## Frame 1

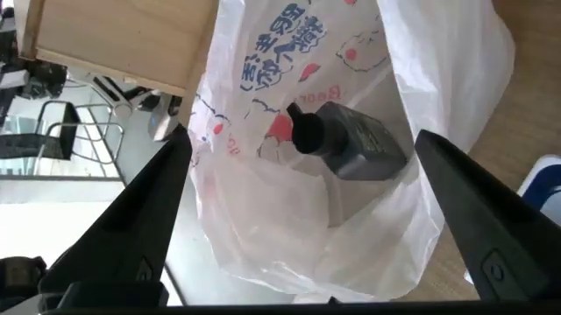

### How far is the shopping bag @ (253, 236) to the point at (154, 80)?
0.436 m

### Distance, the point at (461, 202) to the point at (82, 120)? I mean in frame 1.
3.306 m

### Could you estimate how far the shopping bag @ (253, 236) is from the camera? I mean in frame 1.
0.324 m

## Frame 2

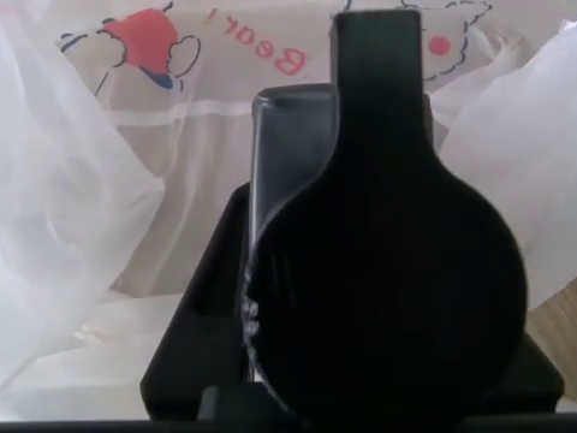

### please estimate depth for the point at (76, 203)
0.195 m

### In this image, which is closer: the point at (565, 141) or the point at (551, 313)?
the point at (565, 141)

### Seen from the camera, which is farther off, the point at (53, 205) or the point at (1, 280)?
the point at (53, 205)

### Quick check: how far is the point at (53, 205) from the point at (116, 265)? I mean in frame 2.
0.041 m

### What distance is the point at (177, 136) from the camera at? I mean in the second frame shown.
0.223 m

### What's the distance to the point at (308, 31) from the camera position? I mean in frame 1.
0.271 m

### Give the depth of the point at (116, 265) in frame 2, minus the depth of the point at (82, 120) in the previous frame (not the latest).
-2.548 m

